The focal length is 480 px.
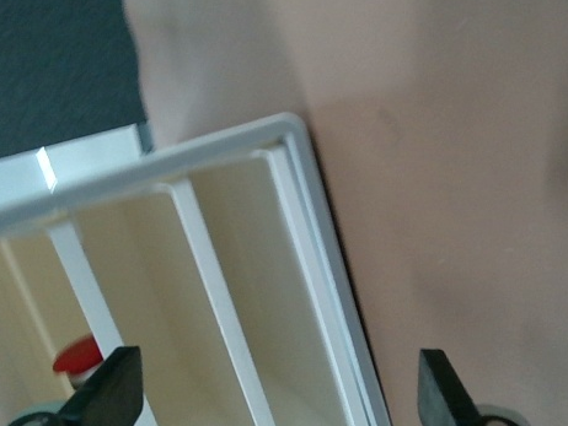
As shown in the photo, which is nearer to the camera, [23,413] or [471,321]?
[471,321]

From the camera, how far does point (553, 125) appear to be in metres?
0.16

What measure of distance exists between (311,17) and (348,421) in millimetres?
291

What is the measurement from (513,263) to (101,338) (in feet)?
0.71

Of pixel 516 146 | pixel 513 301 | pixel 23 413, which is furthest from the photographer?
pixel 23 413

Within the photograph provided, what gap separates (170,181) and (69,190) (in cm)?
5.3

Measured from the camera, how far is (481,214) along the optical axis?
0.680 ft

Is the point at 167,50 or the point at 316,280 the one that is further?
the point at 167,50

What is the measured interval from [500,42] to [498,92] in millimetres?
19

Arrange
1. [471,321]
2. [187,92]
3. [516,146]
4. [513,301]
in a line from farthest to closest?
[187,92] > [471,321] > [513,301] > [516,146]

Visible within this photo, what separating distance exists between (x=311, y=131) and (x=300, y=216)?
0.187ft

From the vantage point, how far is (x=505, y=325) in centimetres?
21.9

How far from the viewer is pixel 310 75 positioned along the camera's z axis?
0.29 meters

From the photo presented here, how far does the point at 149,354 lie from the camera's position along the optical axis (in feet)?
1.83

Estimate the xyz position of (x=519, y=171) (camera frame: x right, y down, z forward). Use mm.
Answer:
(93, -16, 182)

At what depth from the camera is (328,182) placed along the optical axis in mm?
313

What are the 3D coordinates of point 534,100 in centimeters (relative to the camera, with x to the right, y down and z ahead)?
(9.1, -4.1, 16.6)

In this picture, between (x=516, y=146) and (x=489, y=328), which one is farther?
(x=489, y=328)

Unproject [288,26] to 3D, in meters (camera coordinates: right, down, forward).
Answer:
(0.003, -0.115, 0.290)

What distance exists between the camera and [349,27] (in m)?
0.24

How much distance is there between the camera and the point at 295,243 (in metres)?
0.33

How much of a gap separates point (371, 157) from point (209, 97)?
0.768 feet

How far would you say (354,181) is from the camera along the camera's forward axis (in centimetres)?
28.6
